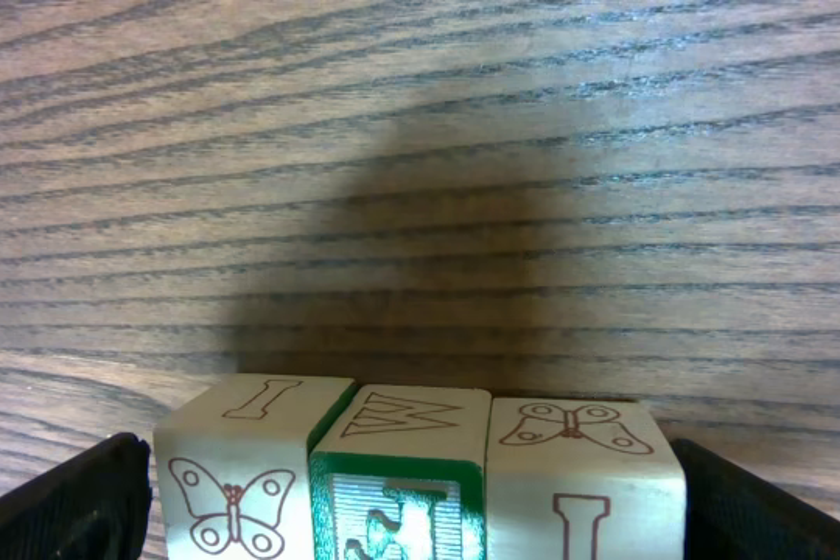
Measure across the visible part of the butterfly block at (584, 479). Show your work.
Real size ≈ 2.8 cm
Edges: (487, 479), (683, 479)
Size in pixels = 683 - 487 = 196 px
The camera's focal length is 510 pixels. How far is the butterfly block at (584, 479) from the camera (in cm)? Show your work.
Distance = focal length × real size / size in pixels = 510 × 2.8 / 196 = 7.3 cm
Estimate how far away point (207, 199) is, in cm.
11.4
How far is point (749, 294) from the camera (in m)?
0.10
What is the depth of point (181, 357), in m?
0.12
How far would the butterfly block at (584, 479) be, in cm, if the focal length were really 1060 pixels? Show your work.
Distance = focal length × real size / size in pixels = 1060 × 2.8 / 196 = 15.1 cm
